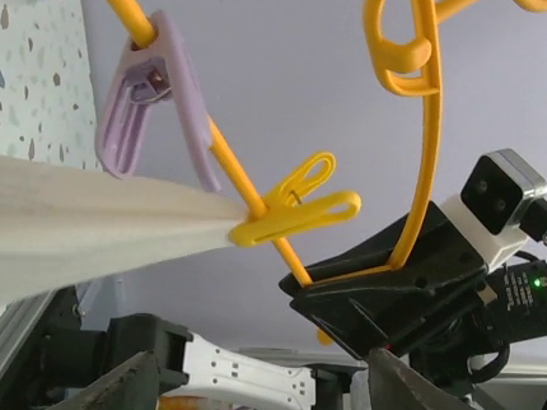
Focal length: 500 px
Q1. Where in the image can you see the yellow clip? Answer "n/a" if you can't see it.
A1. column 298, row 208

